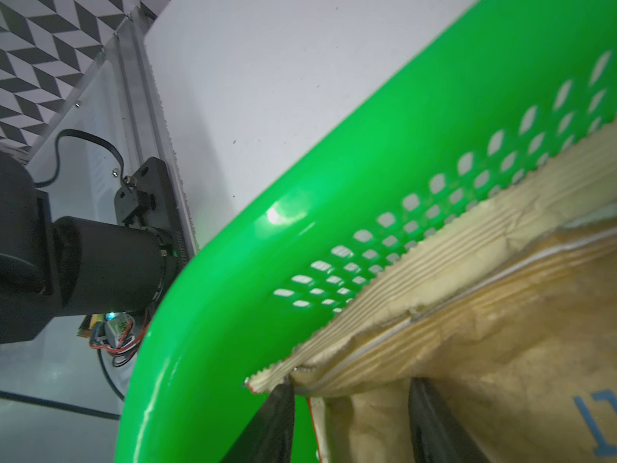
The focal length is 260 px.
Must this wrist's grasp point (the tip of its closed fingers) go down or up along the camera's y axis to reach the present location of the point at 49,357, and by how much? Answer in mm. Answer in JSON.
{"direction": "down", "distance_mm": 75}

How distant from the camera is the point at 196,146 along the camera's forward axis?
258mm

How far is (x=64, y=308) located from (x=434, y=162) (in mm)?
219

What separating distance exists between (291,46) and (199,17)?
14.0cm

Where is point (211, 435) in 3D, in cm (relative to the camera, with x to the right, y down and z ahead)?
(-3.1, 6.1, 8.4)

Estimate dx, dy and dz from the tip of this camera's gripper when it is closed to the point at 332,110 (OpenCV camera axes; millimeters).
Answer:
(8, -135, 94)

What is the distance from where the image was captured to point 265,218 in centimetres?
6.5

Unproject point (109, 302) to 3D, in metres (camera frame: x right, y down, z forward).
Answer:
(-0.135, 0.046, 0.190)

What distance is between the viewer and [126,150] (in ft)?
1.026

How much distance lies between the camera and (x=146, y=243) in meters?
0.210

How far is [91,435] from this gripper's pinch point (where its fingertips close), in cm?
28.6

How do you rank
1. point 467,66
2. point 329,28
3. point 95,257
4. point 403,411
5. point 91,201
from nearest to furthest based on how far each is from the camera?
point 467,66
point 403,411
point 95,257
point 329,28
point 91,201

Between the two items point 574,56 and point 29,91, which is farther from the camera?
point 29,91

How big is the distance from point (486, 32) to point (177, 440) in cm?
12.5

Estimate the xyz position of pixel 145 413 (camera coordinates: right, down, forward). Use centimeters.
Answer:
(-4.5, 4.8, 7.5)

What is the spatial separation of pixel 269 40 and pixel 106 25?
24.1cm

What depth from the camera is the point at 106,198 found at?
0.310 m

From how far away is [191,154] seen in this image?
26.0 cm

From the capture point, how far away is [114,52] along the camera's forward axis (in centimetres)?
36.0

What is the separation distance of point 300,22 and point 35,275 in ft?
0.784

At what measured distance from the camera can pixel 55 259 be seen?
0.172m

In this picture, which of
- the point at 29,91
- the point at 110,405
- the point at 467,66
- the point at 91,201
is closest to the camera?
the point at 467,66

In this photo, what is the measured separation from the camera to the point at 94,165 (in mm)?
333

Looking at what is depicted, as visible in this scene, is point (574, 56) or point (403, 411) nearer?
point (574, 56)

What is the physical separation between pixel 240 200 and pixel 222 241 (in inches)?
5.98

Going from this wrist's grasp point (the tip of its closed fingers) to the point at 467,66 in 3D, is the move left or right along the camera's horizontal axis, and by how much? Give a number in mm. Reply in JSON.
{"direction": "right", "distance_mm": 23}

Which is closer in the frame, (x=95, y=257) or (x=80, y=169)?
(x=95, y=257)
